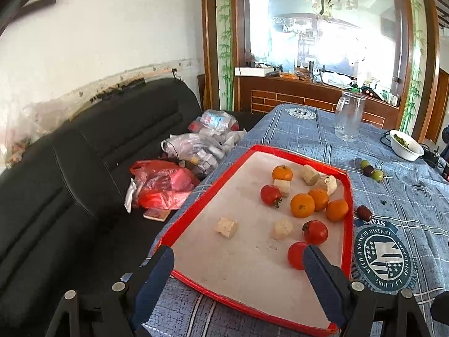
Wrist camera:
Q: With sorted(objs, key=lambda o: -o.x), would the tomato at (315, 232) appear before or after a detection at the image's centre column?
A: before
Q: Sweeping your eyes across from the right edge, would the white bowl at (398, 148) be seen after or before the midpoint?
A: before
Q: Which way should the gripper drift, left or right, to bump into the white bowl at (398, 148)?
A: right
